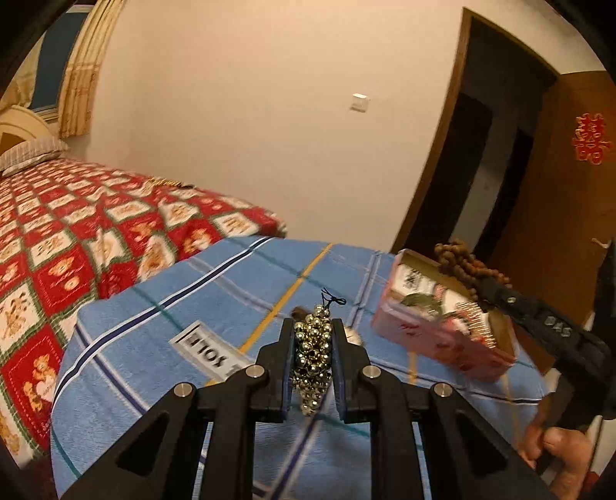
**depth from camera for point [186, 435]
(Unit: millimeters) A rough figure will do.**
49 mm

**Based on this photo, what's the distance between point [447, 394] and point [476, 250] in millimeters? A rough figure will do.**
3498 mm

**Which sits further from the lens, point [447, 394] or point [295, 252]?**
point [295, 252]

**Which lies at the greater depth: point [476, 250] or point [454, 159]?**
point [476, 250]

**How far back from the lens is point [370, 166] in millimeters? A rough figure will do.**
1183 mm

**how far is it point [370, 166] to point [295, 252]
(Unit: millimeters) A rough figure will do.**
1054 mm

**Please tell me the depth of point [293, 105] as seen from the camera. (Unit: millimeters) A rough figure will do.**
1104 mm

